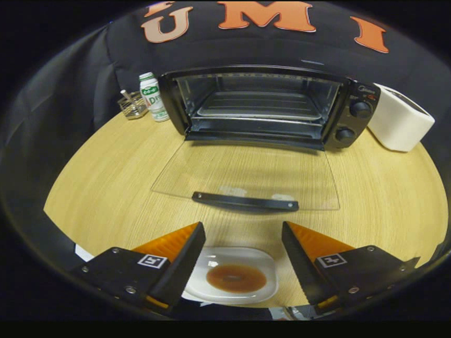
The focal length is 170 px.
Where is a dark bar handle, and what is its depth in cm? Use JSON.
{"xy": [246, 202], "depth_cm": 21.0}
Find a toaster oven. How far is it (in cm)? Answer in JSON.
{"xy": [266, 106], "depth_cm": 32.6}
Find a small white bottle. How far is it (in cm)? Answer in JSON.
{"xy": [152, 97], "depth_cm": 37.9}
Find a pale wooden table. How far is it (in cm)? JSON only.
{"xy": [114, 182], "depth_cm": 29.3}
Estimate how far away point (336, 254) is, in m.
0.077
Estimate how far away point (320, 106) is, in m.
0.291
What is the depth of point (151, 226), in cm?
23.3
